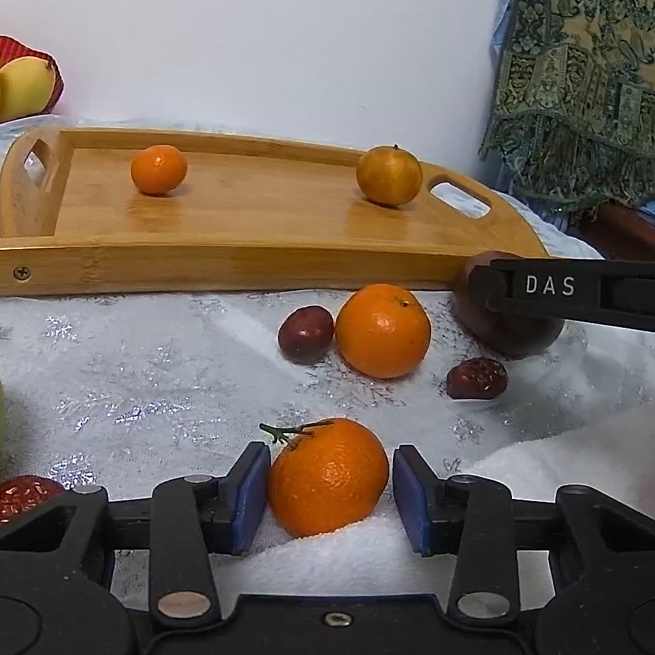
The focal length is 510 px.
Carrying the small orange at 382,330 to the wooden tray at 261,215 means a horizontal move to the left in the frame.
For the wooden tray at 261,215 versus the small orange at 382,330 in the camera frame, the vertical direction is up.
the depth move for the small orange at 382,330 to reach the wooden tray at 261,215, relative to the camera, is farther
